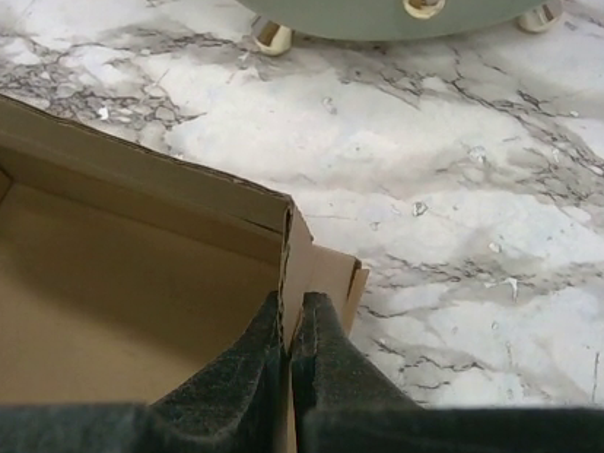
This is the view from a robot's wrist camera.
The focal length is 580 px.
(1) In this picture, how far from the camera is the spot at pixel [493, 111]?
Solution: Close to 311 millimeters.
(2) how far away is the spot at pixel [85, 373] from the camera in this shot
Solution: Estimated at 264 millimeters.
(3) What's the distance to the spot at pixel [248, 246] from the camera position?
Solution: Somewhere near 274 millimeters.
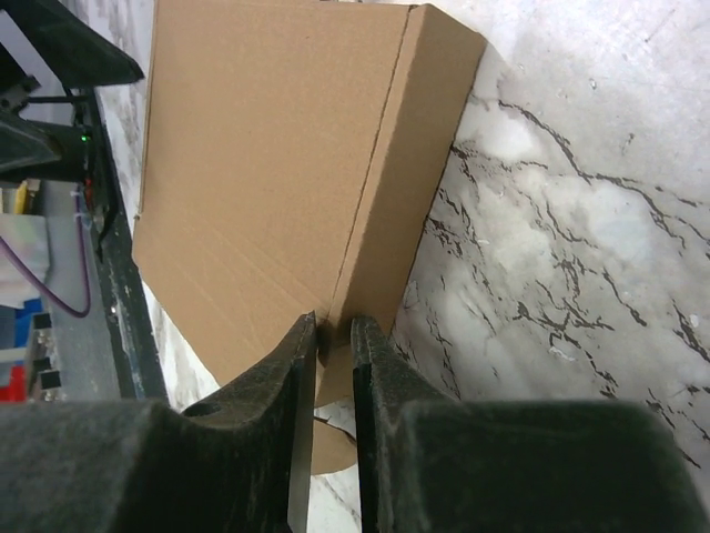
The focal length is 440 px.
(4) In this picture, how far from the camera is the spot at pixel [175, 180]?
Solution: Close to 235 millimeters.
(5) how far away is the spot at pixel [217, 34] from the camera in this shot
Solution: Estimated at 187 millimeters.
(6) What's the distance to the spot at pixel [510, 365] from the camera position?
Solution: Somewhere near 132 millimeters.
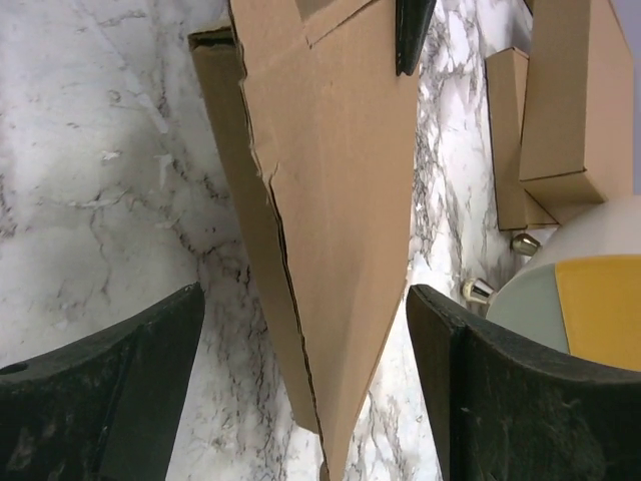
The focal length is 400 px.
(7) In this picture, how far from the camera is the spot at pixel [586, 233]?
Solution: Close to 342 millimeters.
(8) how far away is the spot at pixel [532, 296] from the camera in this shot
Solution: Estimated at 325 millimeters.
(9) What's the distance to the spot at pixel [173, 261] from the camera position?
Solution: Somewhere near 212 millimeters.
